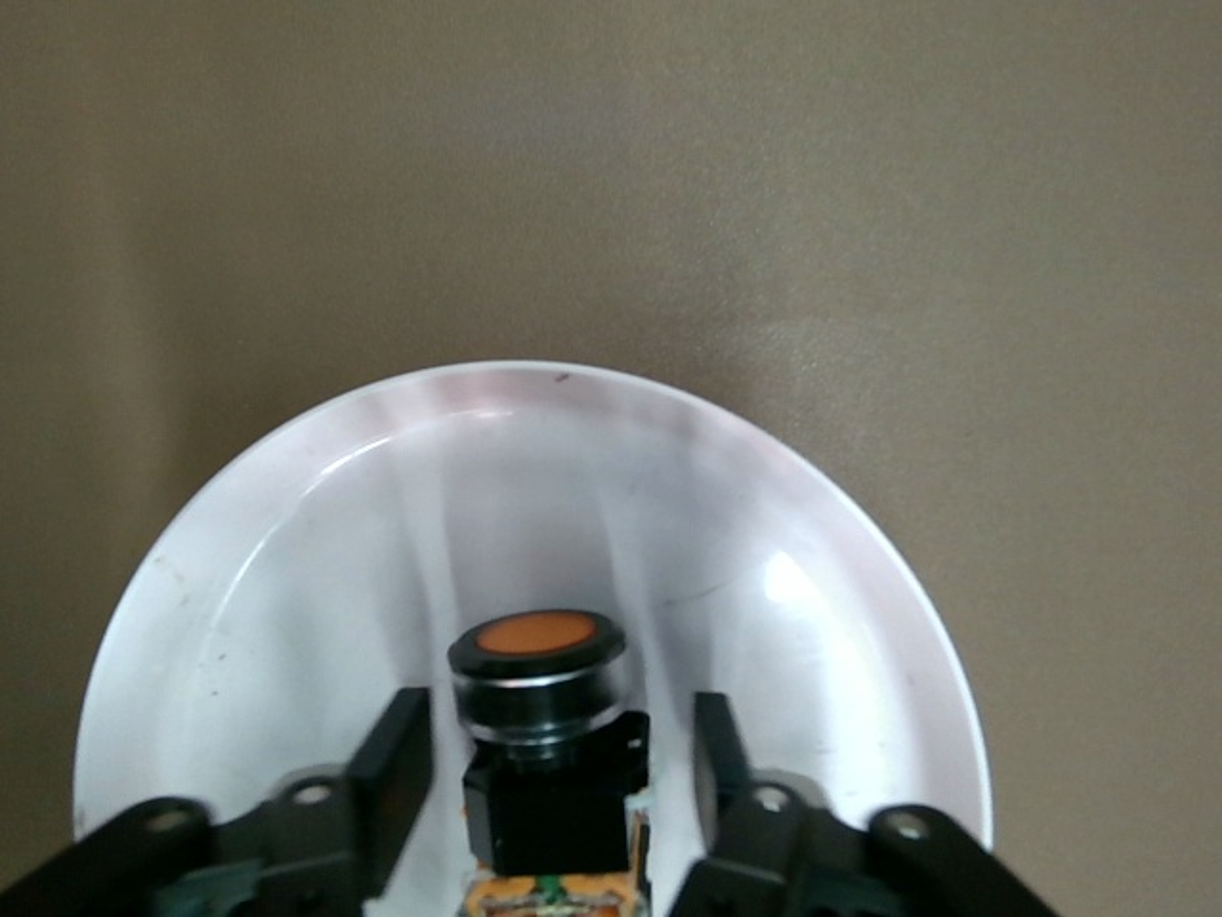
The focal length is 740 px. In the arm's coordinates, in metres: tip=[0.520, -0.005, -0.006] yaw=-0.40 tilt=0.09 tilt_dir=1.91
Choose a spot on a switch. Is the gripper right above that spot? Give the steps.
Switch: at (556, 767)
Spot straight below the gripper: (567, 731)
Error right in the image ≈ 0.002 m
Error up in the image ≈ 0.006 m (measured parallel to the ground, though from here the point appears below the landing spot)
Image right, in the arm's axes = (cos(yaw), sin(yaw)) = (cos(-0.40), sin(-0.40)) = (0.921, -0.389)
Image up, in the arm's axes = (-sin(yaw), cos(yaw)) = (0.389, 0.921)
Move = error right * image right + error up * image up = 0.002 * (0.921, -0.389) + 0.006 * (0.389, 0.921) = (0.004, 0.005) m
Goal = tip + move = (0.520, -0.005) + (0.004, 0.005) = (0.524, 0.000) m
Length of the move = sqrt(0.004^2 + 0.005^2) = 0.006 m
Lined up (within 0.02 m)? 0.006 < 0.02, so yes
